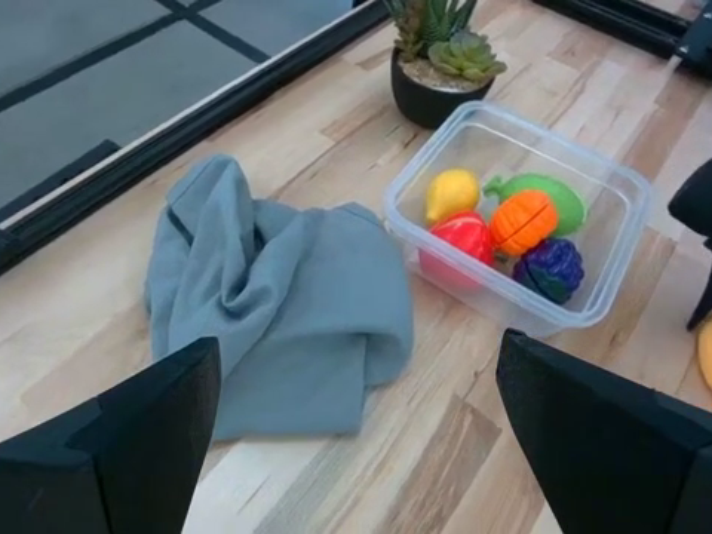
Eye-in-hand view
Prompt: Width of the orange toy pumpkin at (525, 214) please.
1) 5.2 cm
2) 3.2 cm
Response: 1

